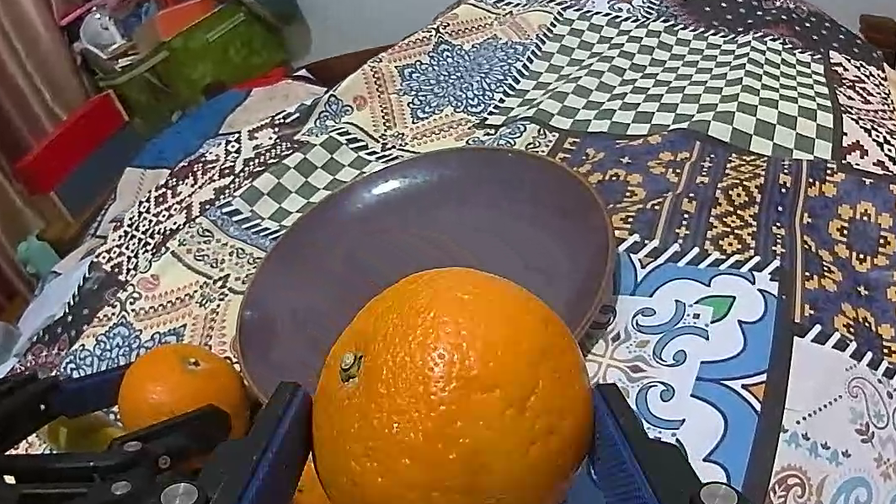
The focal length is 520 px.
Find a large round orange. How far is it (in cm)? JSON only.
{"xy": [451, 401], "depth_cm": 9.0}
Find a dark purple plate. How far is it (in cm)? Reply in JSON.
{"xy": [512, 215], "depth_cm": 27.4}
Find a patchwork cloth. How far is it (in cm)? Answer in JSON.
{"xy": [779, 329], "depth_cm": 17.8}
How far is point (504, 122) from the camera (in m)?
0.39
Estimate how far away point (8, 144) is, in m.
1.30
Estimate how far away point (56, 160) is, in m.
0.89
